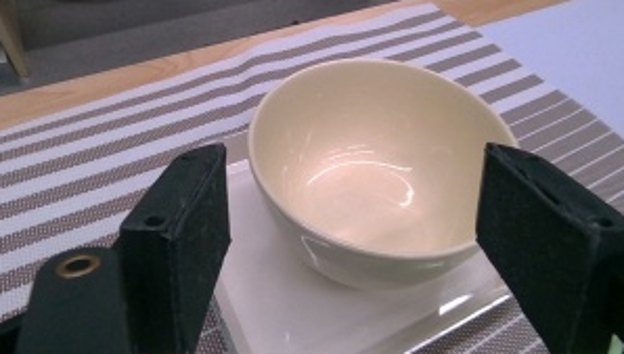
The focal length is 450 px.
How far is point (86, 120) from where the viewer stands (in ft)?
0.97

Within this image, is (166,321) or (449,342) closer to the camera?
(166,321)

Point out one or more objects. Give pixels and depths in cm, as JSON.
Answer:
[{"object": "white square saucer", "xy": [323, 317], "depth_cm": 21.4}, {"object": "bowl", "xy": [380, 168], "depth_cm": 25.8}]

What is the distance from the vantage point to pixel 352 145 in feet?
0.82

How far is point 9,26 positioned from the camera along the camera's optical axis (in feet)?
3.75

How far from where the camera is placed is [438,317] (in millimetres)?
218

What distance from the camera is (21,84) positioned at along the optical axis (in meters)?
1.14

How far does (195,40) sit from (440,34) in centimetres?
109.5

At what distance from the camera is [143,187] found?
0.845ft

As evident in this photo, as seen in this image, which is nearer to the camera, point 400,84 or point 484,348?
point 484,348

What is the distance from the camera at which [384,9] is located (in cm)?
43.4

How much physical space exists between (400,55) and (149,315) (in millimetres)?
326

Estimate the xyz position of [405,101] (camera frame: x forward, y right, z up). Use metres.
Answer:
(0.241, 0.050, 0.041)

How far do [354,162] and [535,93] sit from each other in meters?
0.17

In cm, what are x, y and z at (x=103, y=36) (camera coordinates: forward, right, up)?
(132.0, -62.4, 42.1)

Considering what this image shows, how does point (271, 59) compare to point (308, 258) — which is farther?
point (271, 59)

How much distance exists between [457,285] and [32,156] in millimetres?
252

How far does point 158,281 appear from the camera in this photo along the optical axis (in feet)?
0.23
